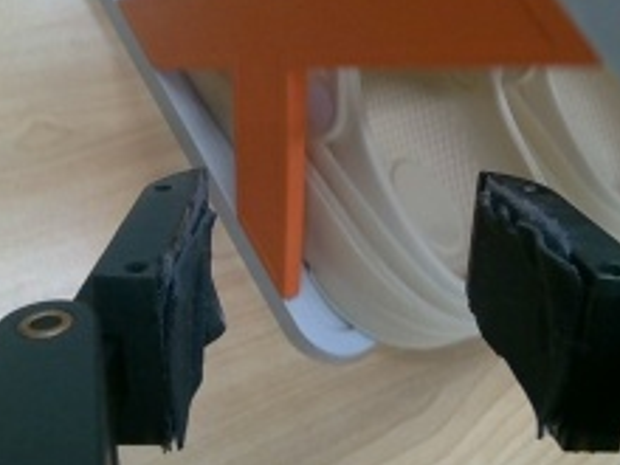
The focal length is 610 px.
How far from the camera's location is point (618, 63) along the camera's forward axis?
0.105 m

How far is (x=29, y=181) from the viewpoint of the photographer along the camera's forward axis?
0.219 m

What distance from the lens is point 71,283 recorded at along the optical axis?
8.32 inches

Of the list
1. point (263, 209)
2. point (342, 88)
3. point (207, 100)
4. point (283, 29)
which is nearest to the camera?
point (283, 29)

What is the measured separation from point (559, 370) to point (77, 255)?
17.7 centimetres

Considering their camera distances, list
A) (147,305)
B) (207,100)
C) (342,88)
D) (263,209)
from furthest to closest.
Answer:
(207,100) → (263,209) → (342,88) → (147,305)

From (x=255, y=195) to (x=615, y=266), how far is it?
152mm

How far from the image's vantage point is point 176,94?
24.4cm

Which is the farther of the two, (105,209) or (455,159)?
(455,159)

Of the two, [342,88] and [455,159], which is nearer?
[342,88]

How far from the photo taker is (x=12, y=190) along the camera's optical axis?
0.707 feet

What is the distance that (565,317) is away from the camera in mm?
81

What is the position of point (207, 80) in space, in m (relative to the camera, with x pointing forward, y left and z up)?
(0.238, 0.041, 0.060)

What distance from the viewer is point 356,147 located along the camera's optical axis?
202 millimetres

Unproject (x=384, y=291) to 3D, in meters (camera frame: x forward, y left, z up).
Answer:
(0.211, -0.025, -0.020)

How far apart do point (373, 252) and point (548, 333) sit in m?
0.121

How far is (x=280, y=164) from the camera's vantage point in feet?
0.648

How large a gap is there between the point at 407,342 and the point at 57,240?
0.131m

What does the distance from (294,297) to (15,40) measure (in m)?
0.152

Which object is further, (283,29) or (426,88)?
(426,88)

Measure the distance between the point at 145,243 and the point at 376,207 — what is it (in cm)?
12.8

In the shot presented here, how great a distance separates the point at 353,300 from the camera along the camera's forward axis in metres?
0.224

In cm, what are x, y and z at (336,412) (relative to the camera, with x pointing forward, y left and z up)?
(23.4, -1.0, -6.8)
